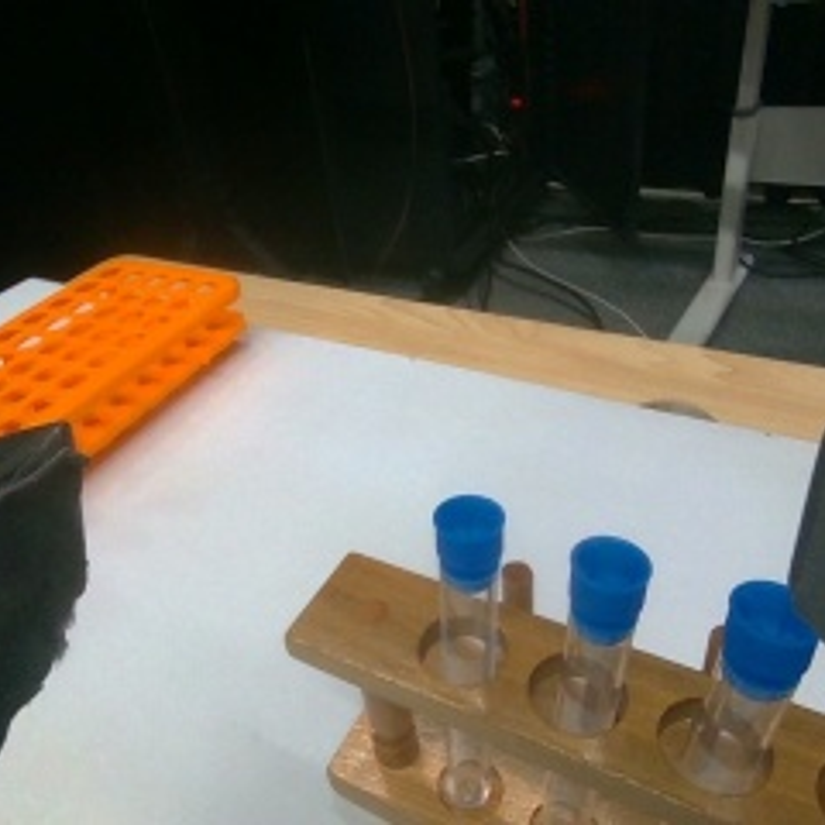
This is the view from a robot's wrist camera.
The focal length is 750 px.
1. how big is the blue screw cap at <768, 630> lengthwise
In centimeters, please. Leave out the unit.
2.1
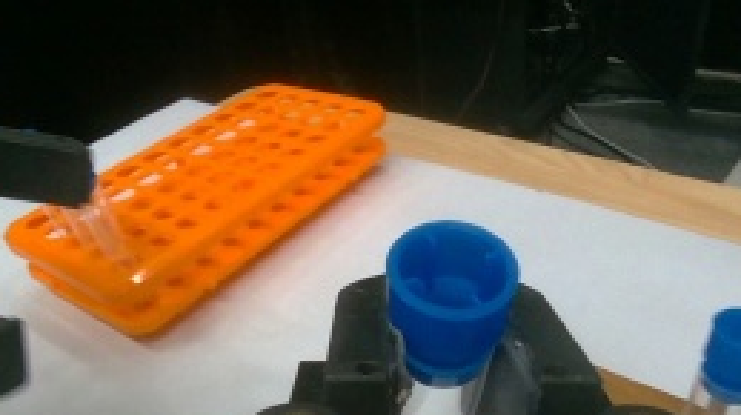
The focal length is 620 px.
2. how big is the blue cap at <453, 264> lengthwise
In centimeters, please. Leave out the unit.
2.1
